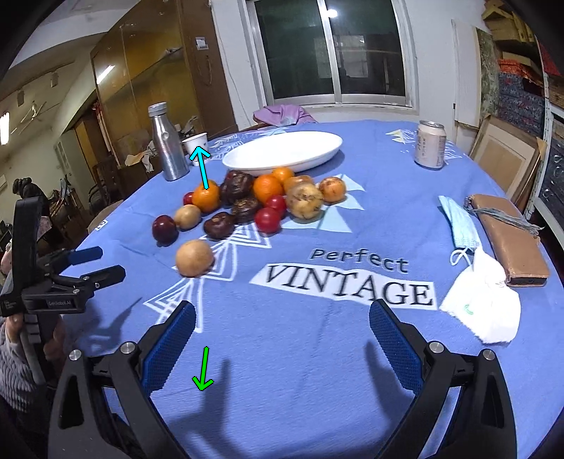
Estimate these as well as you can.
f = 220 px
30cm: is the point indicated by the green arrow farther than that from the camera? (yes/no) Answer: No
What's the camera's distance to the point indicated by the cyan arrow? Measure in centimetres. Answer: Around 52.8cm
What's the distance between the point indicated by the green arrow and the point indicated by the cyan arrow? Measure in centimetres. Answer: Around 56.9cm
